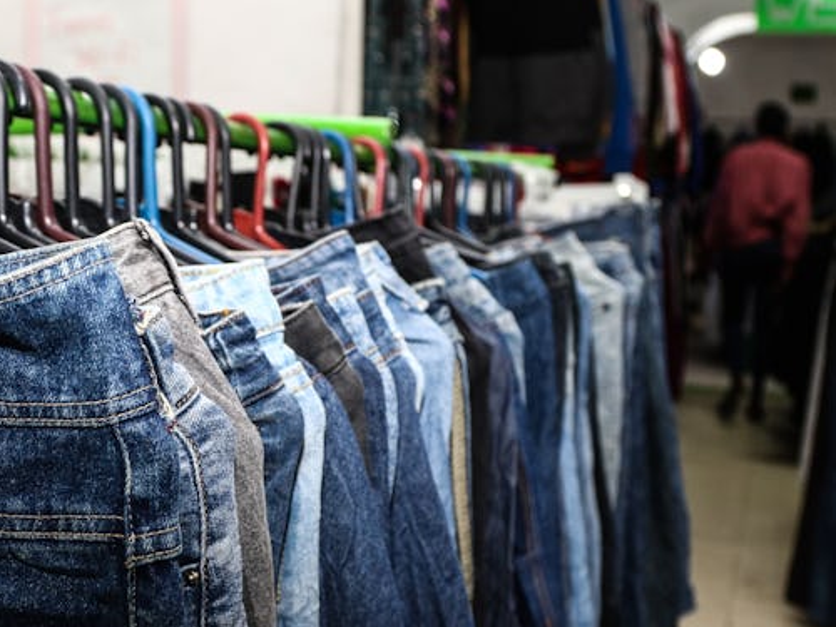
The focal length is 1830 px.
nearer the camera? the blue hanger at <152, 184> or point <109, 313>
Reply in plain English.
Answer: Going with point <109, 313>.
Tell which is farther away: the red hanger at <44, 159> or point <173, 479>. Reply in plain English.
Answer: It's the red hanger at <44, 159>.
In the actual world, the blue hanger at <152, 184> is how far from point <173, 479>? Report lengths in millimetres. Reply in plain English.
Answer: 352 millimeters or so.
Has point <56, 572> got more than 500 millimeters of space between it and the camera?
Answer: yes
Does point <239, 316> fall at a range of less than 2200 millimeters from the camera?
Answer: yes
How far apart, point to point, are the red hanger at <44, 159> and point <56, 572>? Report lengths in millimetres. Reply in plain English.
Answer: Approximately 292 millimeters.
